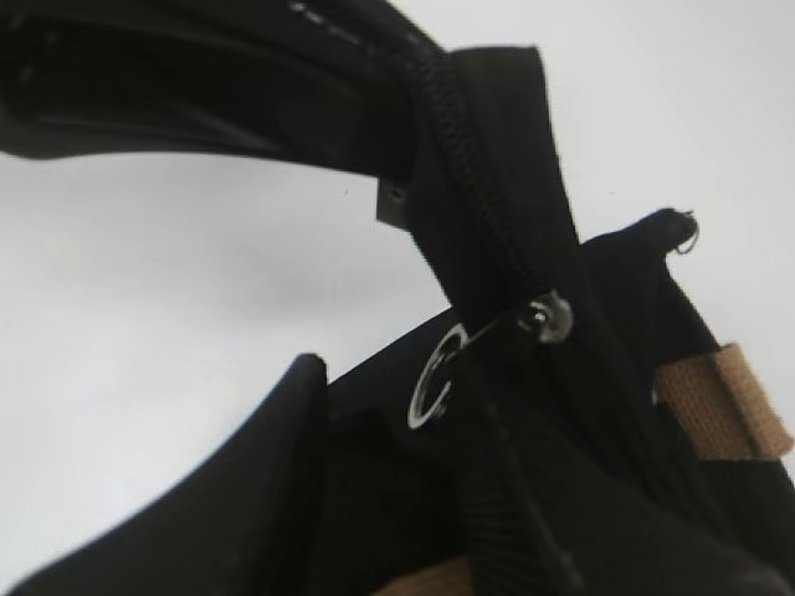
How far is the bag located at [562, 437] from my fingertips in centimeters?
The straight-line distance between the gripper tips and the bag is 4.2 cm.
